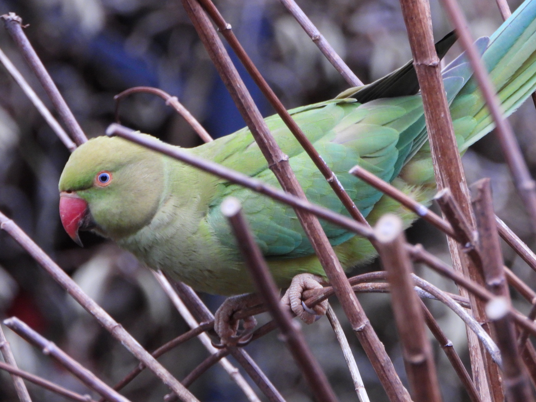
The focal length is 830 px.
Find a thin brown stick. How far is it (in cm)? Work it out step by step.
Location: (239, 178)
Opposite edges: (108, 127), (372, 234)
Size in the image = √((372 - 108)² + (234 - 127)²) = 285 px
Real size ≈ 15.5 cm
Distance = focal length · real size / size in the image = 830 · 15.5 / 285 = 45.1 cm
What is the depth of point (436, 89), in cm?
56.0
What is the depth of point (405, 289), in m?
0.430
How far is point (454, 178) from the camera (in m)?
0.564
